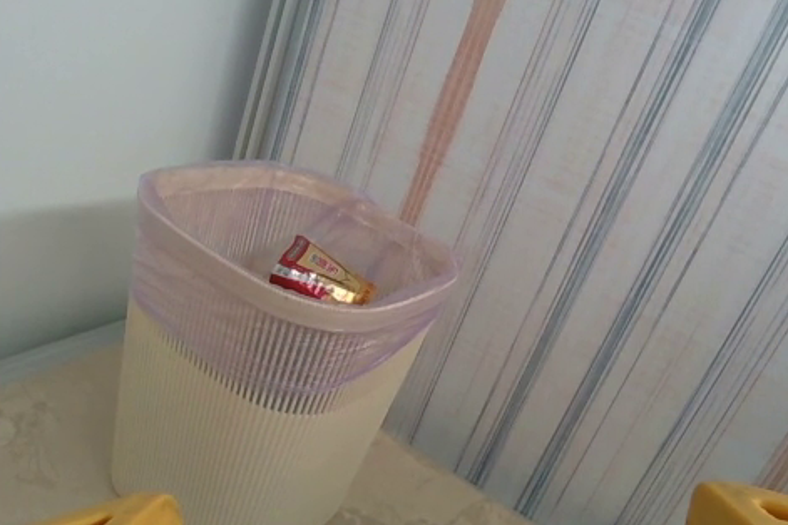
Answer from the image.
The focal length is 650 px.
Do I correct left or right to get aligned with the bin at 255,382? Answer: Left
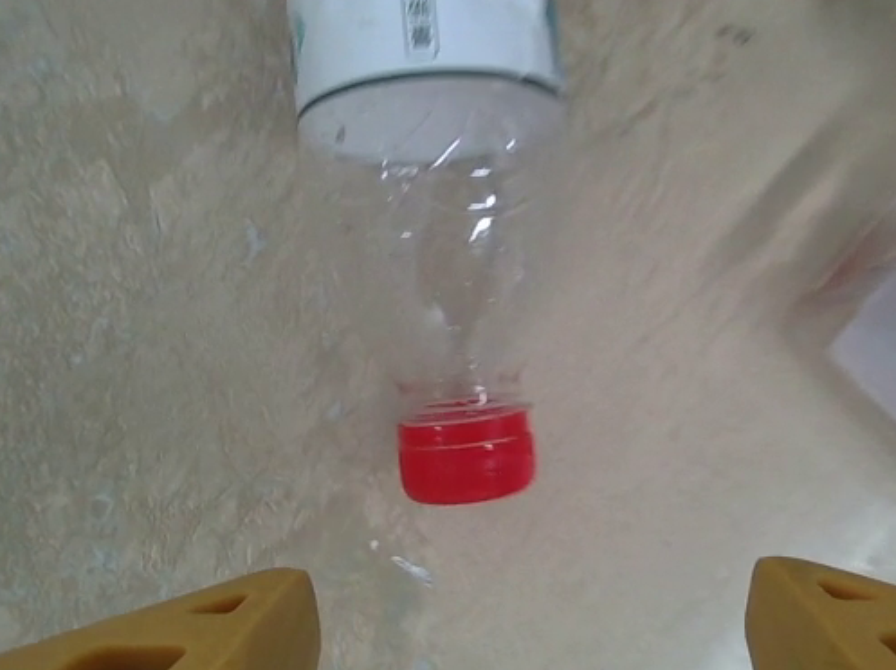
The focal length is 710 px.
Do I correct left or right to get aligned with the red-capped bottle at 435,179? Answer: Left
